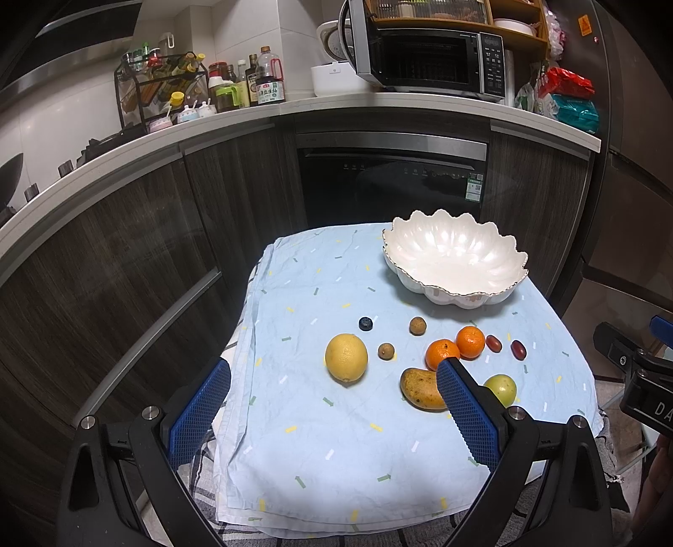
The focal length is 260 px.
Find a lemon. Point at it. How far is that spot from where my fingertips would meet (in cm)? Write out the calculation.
Where the fingertips would meet: pixel (332, 354), depth ≈ 13.1 cm
Lemon: pixel (347, 352), depth ≈ 29.9 cm
Forward = object depth − fingertip depth = 29.9 − 13.1 = 16.8 cm
Right of the fingertips ≈ 1.7 cm
Down from the fingertips ≈ 4.3 cm
Distance = √(forward² + right² + down²) = √(16.8² + 1.7² + 4.3²) = 17.4 cm
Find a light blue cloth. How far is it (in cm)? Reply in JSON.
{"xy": [319, 449], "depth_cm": 24.9}
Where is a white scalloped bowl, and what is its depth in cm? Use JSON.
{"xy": [459, 261], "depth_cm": 49.0}
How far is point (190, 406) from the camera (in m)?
0.070
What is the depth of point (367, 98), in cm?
54.3
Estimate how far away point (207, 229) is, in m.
0.590
